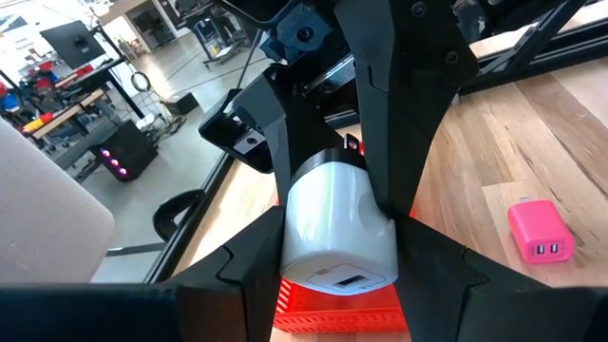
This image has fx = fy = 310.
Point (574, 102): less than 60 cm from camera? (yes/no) yes
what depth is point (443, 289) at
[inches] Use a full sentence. The camera sees point (443, 289) at a depth of 2.7 in.
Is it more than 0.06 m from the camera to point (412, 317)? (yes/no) yes
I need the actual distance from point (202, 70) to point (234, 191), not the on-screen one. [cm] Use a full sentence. A string stretched from point (202, 70) to point (234, 191) would measure 495.3 cm.
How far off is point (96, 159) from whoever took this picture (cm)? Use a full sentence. The camera sees point (96, 159) at a depth of 328.2 cm.
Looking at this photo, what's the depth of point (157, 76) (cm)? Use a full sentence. In this image, the depth of point (157, 76) is roughly 437.2 cm.
